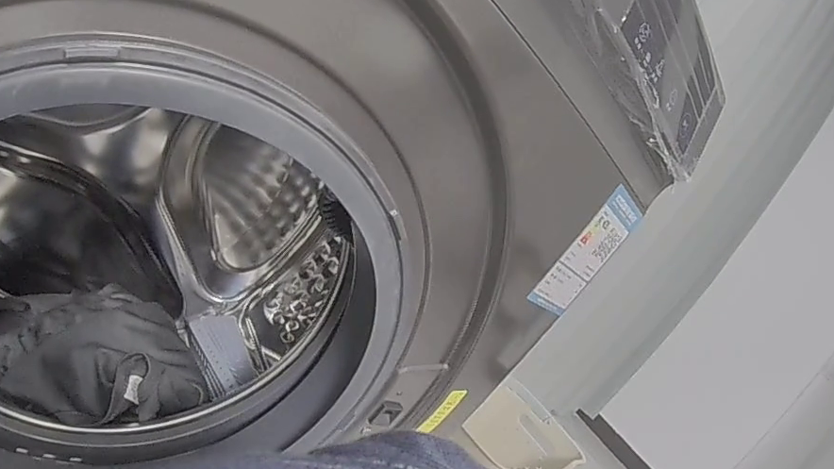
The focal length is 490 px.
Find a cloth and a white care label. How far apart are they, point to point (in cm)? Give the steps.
Cloth: pixel (104, 355), depth ~ 35.7 cm
White care label: pixel (620, 214), depth ~ 37.0 cm
Gap across the image ~ 44.0 cm
Depth gap = 37.0 - 35.7 = 1.3 cm
Total distance = sqrt(gap across the image**2 + depth gap**2) = sqrt(44.0**2 + 1.3**2) = 44.0 cm
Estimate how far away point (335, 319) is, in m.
0.358
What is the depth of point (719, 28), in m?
1.220
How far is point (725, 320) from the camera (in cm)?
221.7
